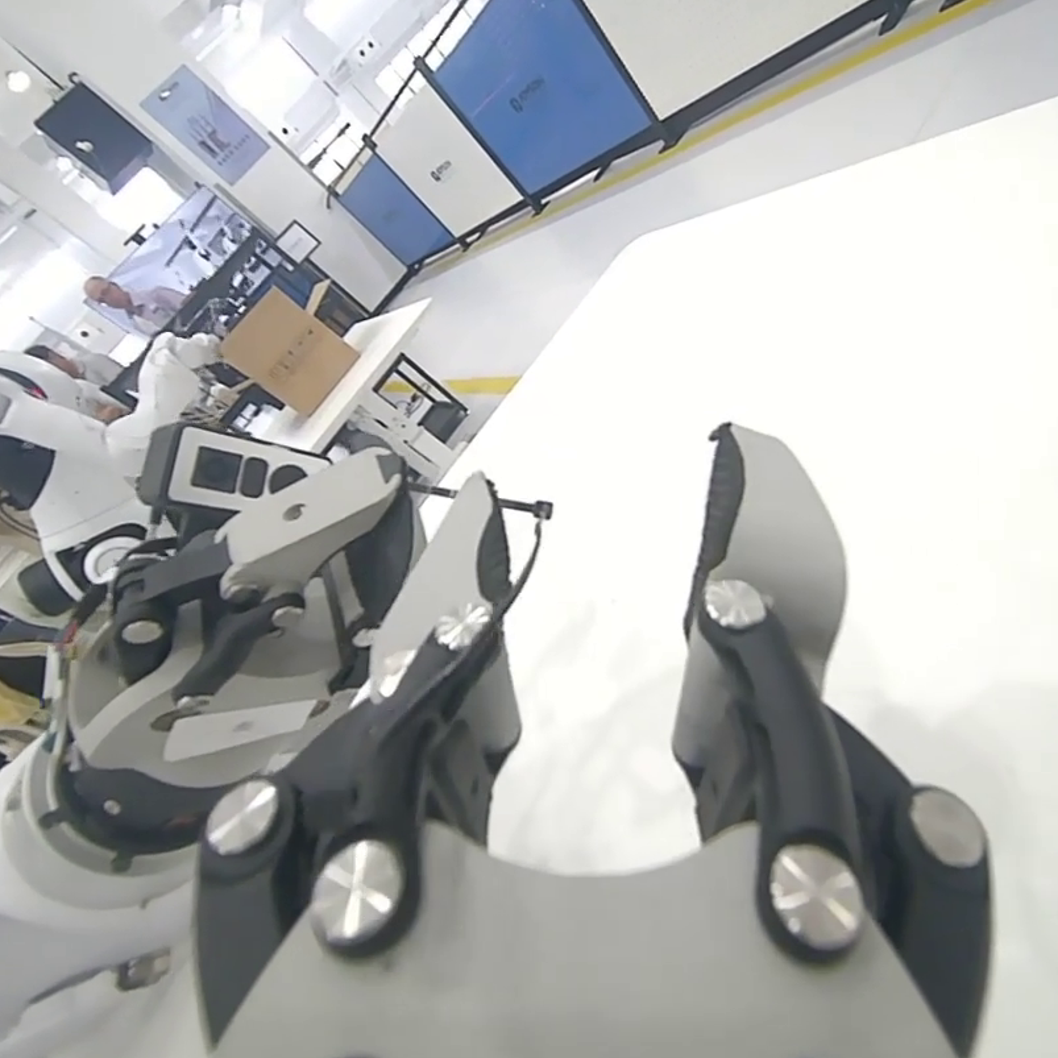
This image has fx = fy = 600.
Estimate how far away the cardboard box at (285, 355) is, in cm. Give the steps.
Actual span ~ 21.7 cm
Endpoints: (262, 386), (314, 319)
Span in pixels = sqrt((314 - 262)**2 + (386 - 319)**2) = 85 px
Depth = focal length * actual span / span in pixels = 600 * 21.7 / 85 = 153.2 cm
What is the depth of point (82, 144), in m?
3.620
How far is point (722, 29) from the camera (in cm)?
239.6
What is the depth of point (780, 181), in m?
1.968
